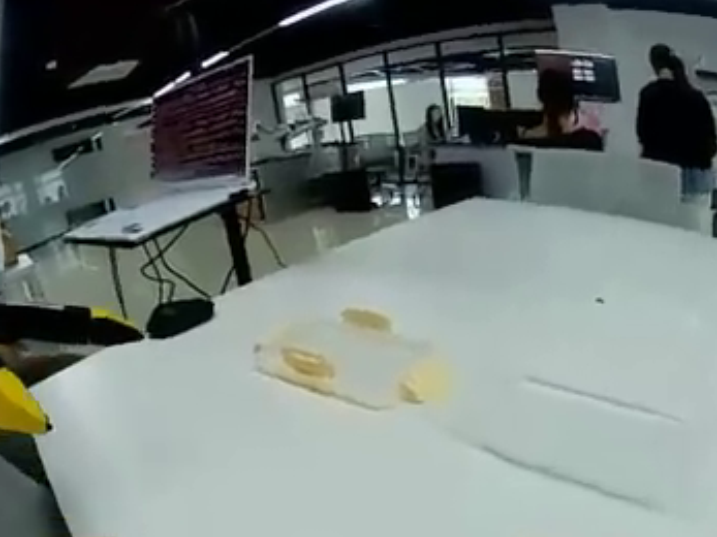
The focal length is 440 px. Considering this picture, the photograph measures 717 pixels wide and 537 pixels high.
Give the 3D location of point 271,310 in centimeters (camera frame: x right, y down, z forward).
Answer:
(-11.7, 5.7, 57.8)

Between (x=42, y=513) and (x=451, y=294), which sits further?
(x=451, y=294)

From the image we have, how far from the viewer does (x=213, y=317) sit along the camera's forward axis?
0.58 m

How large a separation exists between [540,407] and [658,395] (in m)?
0.12

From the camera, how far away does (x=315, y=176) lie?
5109 millimetres

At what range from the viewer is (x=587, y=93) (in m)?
2.56

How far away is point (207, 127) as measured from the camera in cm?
76.0

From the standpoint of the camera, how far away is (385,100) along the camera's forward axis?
5.40m

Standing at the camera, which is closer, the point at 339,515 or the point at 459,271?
the point at 339,515

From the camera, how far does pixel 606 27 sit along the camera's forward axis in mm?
3847

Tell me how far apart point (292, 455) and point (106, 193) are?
219.06 inches

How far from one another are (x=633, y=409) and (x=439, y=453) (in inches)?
7.02

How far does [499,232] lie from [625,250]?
0.866 ft

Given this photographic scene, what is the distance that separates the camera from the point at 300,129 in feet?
16.88

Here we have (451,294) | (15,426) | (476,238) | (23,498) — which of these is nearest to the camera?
(15,426)

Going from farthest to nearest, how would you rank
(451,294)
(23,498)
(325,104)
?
(325,104), (451,294), (23,498)

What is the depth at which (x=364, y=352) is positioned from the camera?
0.43 meters

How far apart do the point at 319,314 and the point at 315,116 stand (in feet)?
17.75

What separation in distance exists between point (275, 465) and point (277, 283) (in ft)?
1.35

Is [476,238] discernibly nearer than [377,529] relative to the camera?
No

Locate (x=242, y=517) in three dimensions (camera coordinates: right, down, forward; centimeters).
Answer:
(-7.3, 16.0, 24.2)

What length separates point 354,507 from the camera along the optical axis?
0.25 m

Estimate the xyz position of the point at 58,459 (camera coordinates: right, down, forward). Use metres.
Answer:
(-0.271, 0.166, 0.298)
